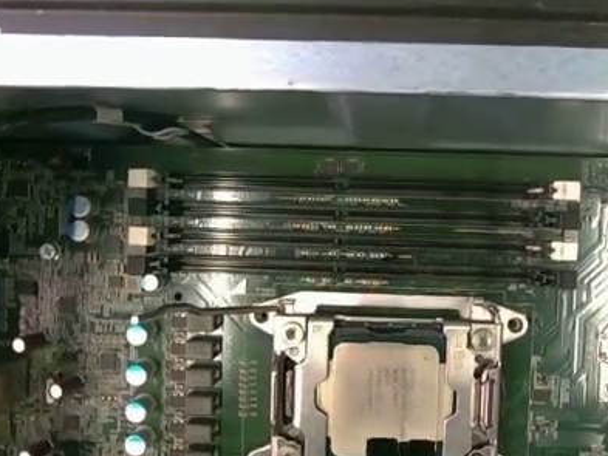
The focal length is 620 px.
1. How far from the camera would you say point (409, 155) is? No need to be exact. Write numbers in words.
Twenty-two centimetres
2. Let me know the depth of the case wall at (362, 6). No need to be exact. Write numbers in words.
Eight centimetres
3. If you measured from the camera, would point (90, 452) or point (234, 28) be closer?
Point (234, 28)
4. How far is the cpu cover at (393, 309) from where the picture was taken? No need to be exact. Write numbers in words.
Twenty-two centimetres
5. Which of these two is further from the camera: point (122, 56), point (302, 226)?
Point (302, 226)
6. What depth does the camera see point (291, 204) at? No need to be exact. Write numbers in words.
Twenty-three centimetres
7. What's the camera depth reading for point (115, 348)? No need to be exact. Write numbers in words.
Twenty-four centimetres
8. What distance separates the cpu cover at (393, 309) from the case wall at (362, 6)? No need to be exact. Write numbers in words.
Sixteen centimetres
